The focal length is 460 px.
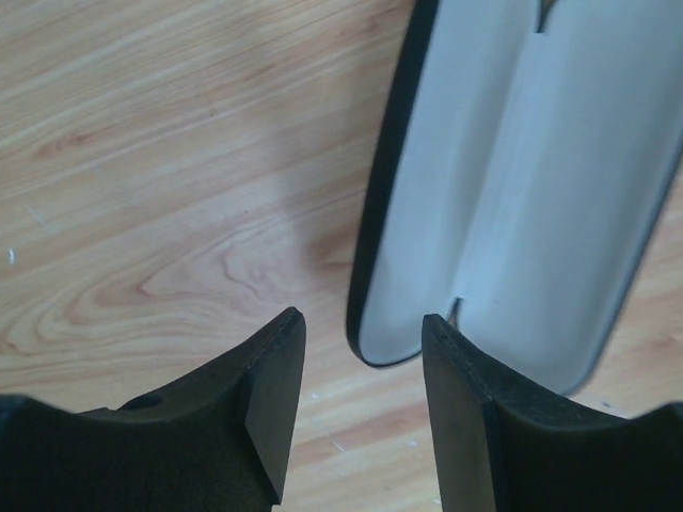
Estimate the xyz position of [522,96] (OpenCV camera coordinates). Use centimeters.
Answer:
(7.3, -6.4, 18.1)

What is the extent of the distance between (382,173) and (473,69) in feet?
0.17

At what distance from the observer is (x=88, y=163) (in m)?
0.20

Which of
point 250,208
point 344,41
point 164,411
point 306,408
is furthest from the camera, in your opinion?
point 306,408

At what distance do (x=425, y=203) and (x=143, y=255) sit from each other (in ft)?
0.41

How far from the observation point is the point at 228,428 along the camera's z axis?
0.07m

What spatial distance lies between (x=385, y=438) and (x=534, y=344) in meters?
0.09

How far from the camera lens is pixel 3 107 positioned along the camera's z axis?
7.57 inches

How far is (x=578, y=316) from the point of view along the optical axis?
0.615 feet

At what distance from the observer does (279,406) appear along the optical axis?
0.11 meters

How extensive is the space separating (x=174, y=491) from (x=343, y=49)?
0.548 feet

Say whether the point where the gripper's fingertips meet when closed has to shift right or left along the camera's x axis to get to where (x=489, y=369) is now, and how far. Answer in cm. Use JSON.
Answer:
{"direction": "right", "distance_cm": 2.4}

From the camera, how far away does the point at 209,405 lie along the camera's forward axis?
0.07 metres

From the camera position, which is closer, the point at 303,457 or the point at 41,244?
the point at 41,244

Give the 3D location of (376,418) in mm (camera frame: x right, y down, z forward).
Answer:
(18, 81, 229)

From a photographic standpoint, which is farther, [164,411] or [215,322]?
[215,322]

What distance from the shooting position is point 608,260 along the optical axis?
0.18m

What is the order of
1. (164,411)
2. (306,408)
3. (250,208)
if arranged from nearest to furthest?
(164,411) < (250,208) < (306,408)

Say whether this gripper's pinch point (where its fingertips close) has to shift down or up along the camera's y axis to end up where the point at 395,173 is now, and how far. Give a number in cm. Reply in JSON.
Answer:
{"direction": "up", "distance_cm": 5.3}

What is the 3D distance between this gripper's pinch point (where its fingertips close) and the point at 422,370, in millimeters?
86

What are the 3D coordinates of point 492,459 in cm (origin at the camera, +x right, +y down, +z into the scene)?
(2.2, 2.9, 6.5)

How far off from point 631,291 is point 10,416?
22.6 centimetres

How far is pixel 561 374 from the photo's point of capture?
19.2 cm

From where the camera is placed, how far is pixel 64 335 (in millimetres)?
221

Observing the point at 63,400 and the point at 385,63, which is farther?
the point at 63,400

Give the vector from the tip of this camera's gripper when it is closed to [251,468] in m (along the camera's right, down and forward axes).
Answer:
(-0.023, 0.019, -0.065)

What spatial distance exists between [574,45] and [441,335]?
132 millimetres
